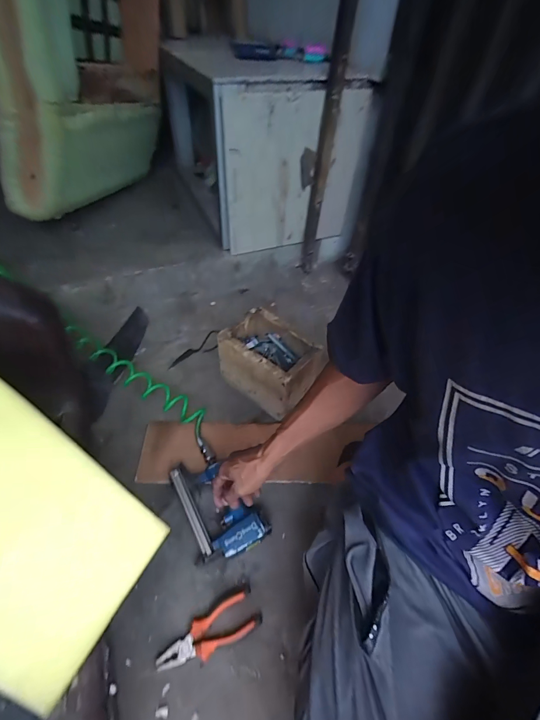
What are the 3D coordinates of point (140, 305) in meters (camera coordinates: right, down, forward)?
(-0.380, -0.160, 0.958)

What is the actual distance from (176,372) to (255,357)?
0.884 ft

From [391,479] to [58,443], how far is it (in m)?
0.43

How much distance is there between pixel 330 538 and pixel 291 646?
22.4cm

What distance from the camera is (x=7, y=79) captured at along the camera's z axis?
27.15 inches

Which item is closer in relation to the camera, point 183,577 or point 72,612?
point 72,612

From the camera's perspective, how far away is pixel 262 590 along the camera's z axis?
1.817 ft

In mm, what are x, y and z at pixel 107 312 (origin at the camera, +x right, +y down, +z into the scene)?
(-462, -135, 932)

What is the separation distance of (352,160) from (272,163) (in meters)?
0.24

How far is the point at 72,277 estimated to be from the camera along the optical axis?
2.953ft

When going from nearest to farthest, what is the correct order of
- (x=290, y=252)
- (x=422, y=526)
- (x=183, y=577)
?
(x=422, y=526) < (x=183, y=577) < (x=290, y=252)

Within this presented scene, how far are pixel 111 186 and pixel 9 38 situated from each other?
51.2cm

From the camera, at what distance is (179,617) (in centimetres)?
54.4

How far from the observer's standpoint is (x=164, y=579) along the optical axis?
22.27 inches

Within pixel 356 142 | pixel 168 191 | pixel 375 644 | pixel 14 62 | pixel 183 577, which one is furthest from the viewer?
pixel 168 191

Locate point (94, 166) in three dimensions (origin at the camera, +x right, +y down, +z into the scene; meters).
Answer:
(-0.538, -0.591, 1.001)

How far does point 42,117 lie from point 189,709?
1198mm

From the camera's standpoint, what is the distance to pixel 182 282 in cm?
97.6

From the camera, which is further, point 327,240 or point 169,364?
point 327,240

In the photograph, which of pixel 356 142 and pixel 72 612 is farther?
pixel 356 142

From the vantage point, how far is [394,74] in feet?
2.55

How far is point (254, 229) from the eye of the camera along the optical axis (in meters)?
0.99

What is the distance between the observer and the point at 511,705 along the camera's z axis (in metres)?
0.31
